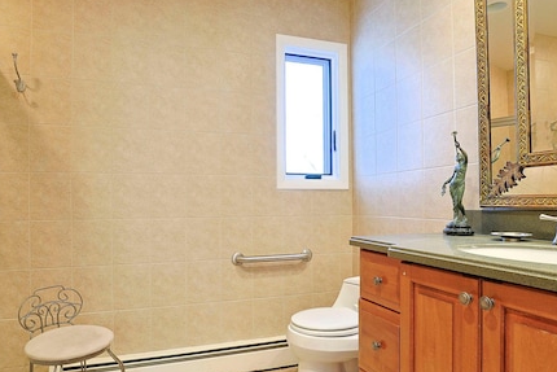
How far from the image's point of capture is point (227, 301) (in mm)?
2224

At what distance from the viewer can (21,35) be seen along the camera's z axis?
1894 millimetres

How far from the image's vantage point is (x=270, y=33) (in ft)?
7.83

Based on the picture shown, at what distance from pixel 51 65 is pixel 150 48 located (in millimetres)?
543

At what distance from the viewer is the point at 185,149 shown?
2.17 metres

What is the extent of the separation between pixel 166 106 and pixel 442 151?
152 centimetres

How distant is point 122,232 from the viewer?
2.03 metres

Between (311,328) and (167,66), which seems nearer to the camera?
(311,328)

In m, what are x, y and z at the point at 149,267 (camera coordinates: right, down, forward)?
(-0.76, 0.48, 2.07)

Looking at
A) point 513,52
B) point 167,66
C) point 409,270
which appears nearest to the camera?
point 409,270

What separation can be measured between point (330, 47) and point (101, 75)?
1.48 metres

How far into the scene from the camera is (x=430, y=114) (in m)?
1.88

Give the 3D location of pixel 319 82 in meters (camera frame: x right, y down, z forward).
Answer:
(0.28, -0.73, 2.63)

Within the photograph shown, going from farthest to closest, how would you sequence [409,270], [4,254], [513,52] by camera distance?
[4,254]
[513,52]
[409,270]

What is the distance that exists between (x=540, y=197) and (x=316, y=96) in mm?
1564

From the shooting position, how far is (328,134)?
2602 mm

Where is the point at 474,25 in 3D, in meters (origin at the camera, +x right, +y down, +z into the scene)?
(0.84, -0.69, 1.66)

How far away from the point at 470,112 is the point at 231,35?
1439 millimetres

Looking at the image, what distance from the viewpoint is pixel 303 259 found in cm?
238

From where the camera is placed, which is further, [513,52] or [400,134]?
[400,134]

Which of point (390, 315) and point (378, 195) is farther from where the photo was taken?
point (378, 195)

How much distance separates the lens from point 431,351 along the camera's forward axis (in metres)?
1.05

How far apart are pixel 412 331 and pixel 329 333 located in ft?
2.10
